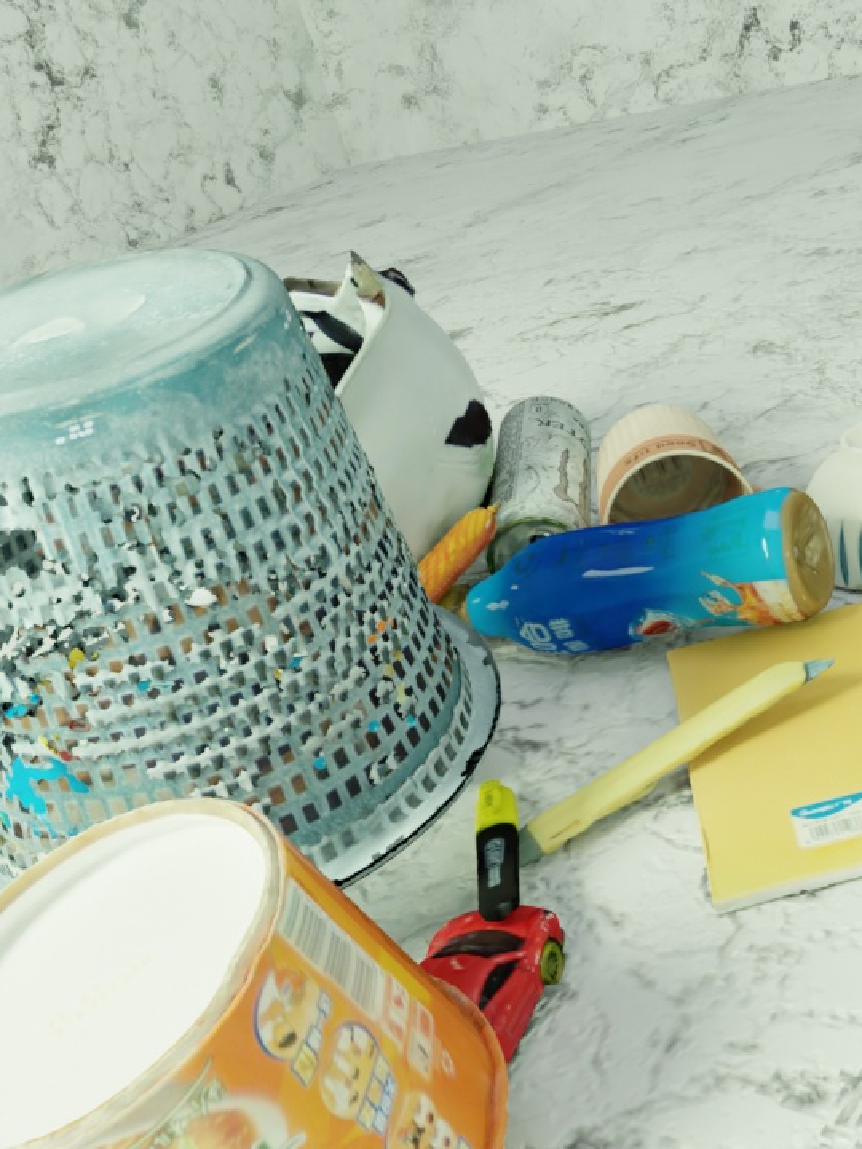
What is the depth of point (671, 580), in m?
0.710
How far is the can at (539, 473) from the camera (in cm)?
85.2
